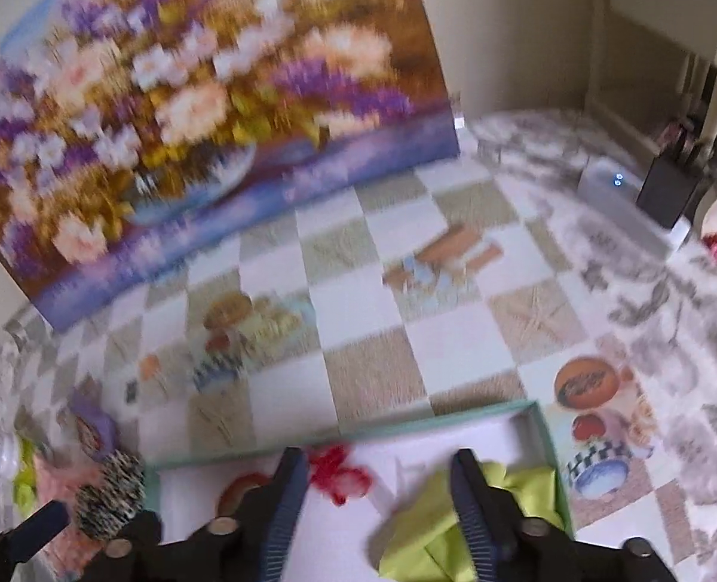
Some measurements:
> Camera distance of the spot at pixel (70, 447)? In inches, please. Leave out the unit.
12
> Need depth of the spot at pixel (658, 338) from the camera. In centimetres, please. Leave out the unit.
22
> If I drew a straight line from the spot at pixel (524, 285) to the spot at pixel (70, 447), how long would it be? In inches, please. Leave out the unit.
20
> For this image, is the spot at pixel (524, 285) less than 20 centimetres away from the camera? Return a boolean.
False
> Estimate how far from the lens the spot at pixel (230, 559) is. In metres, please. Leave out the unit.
0.06
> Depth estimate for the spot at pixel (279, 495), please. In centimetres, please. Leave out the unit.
8
